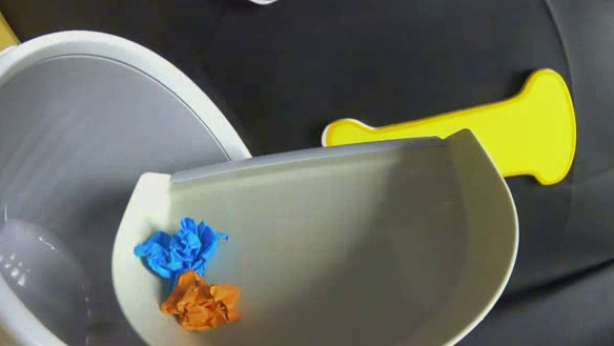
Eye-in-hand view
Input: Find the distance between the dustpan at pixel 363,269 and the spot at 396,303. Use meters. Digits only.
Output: 0.024
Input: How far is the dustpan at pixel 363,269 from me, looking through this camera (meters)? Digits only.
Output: 0.147
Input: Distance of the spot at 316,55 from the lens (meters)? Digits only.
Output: 0.260
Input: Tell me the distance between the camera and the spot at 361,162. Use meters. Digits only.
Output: 0.178
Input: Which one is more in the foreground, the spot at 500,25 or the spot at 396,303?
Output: spot at 396,303
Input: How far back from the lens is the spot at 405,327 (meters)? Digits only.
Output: 0.128
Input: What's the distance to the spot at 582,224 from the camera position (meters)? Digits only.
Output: 0.376
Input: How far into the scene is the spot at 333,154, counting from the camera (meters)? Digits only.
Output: 0.183
